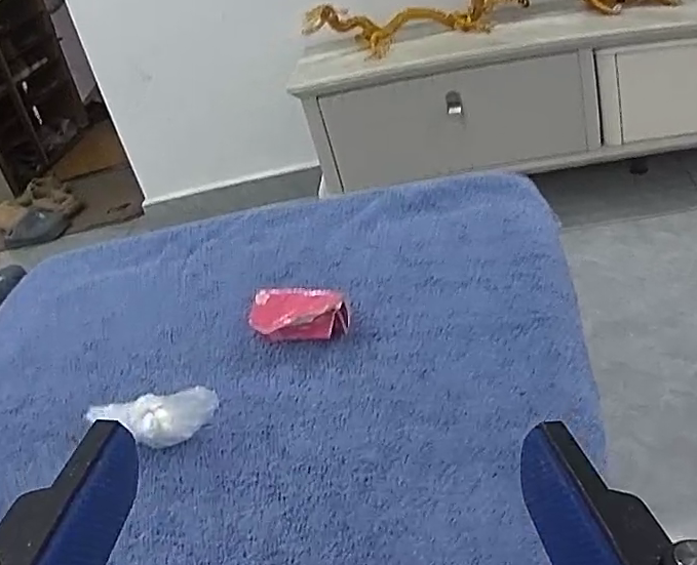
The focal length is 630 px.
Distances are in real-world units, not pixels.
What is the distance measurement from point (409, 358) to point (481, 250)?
0.127 meters

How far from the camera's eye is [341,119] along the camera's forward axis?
4.246 ft

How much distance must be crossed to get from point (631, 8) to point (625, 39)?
0.151 m

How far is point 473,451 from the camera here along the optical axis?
349 mm

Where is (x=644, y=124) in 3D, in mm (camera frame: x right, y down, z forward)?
(650, -342, 1248)

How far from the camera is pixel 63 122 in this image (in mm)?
3162

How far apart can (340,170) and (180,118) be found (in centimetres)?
56.1

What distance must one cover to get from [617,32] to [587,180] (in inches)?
16.64

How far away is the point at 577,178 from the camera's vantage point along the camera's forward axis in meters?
1.489

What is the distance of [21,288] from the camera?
68.3cm

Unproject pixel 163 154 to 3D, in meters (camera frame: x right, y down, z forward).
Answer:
(-0.523, -0.363, 1.716)

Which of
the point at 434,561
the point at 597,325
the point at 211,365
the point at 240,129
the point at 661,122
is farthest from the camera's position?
the point at 240,129

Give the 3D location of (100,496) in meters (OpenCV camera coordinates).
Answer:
(-0.042, 0.037, 0.097)

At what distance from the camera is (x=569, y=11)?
127.4cm

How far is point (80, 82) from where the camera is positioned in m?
3.356

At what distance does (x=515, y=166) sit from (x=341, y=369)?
1.010 m

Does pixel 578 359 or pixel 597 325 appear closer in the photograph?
pixel 578 359

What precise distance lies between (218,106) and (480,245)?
1.270 metres

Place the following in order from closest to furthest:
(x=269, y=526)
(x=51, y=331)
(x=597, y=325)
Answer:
(x=269, y=526) < (x=51, y=331) < (x=597, y=325)

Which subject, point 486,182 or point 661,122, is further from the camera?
point 661,122

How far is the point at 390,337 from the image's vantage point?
1.475 ft

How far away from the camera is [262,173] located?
5.629 feet

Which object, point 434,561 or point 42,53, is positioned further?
point 42,53
